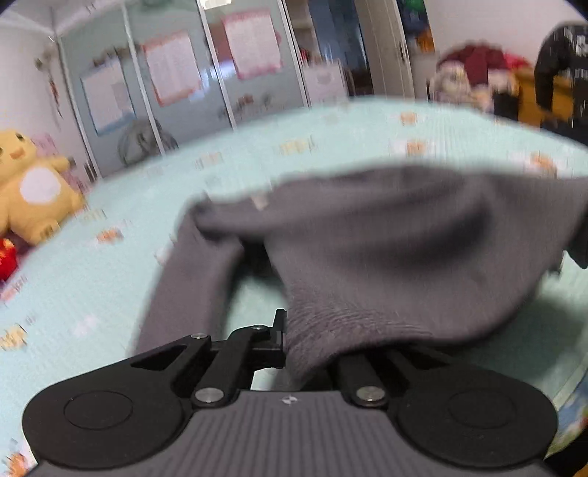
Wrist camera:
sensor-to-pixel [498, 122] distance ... 71 centimetres.
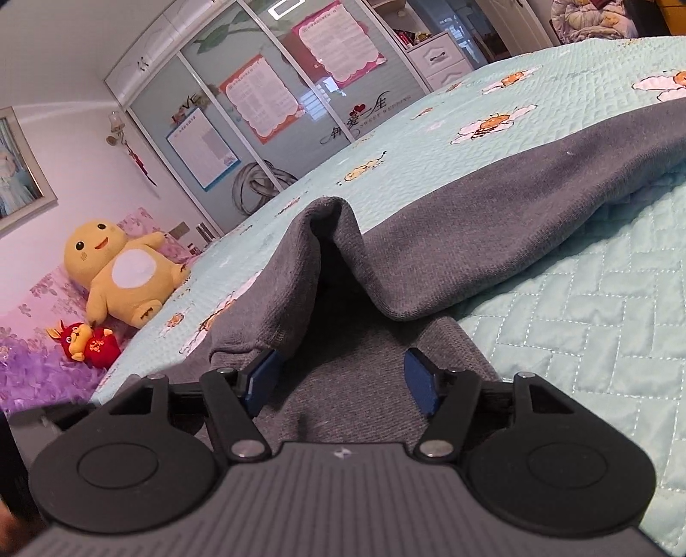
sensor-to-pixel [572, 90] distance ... 31 centimetres.
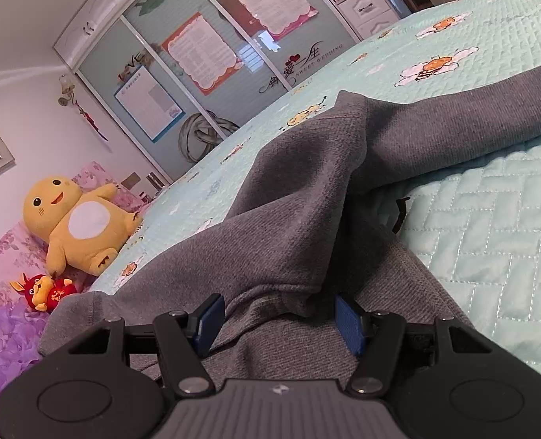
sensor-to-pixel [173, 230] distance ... 64 centimetres.
